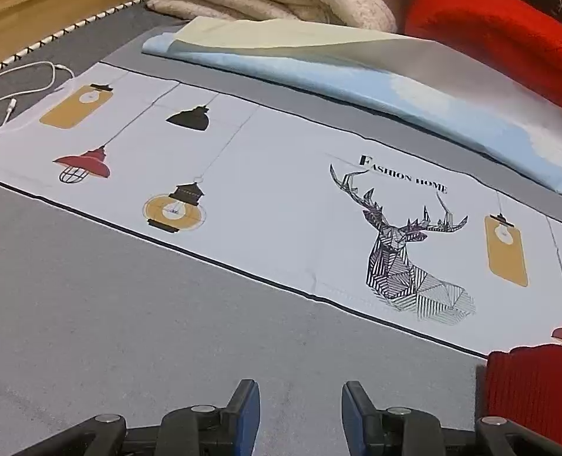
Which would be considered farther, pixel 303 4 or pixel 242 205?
pixel 303 4

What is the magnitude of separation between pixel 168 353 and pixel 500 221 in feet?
1.56

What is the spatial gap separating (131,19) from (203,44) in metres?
0.26

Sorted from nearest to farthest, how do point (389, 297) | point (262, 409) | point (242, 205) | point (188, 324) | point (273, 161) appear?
point (262, 409)
point (188, 324)
point (389, 297)
point (242, 205)
point (273, 161)

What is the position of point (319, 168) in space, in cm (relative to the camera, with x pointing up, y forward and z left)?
(7.7, 56.3, -4.9)

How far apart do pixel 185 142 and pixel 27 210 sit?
22.1 cm

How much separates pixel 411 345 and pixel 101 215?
1.123 feet

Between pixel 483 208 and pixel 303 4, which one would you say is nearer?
pixel 483 208

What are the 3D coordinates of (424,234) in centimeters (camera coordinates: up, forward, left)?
(-0.5, 50.9, -17.3)

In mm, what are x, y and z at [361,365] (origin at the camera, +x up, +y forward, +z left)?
(-120, 364, -70)

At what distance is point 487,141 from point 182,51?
0.57 meters

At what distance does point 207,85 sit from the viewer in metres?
0.68

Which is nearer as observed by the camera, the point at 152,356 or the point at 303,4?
the point at 152,356

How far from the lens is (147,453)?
86 mm

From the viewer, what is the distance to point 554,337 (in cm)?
42.6

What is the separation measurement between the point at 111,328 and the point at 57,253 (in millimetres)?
108

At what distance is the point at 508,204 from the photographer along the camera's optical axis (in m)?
0.61

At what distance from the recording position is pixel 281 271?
0.43 m

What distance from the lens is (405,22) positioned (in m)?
0.81

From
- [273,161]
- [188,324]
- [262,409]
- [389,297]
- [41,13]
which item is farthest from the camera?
[41,13]

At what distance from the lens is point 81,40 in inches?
29.84

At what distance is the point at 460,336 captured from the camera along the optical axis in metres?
0.41

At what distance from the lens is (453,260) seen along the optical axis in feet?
1.60
